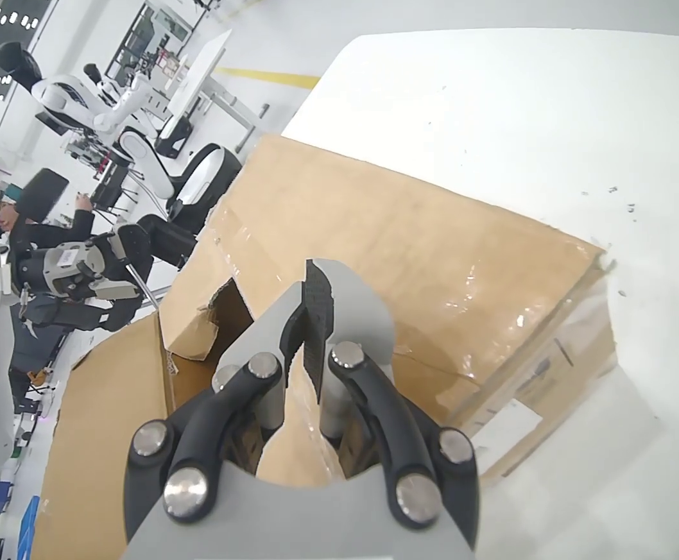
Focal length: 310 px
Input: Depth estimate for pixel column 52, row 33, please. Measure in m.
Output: 4.726 m
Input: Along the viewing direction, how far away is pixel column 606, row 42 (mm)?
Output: 264 mm
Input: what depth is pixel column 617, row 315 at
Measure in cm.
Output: 20.3 cm
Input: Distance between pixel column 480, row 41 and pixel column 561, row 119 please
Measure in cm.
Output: 18.1 cm
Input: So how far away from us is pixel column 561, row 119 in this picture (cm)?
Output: 27.3 cm
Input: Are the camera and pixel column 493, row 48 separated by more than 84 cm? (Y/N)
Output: N
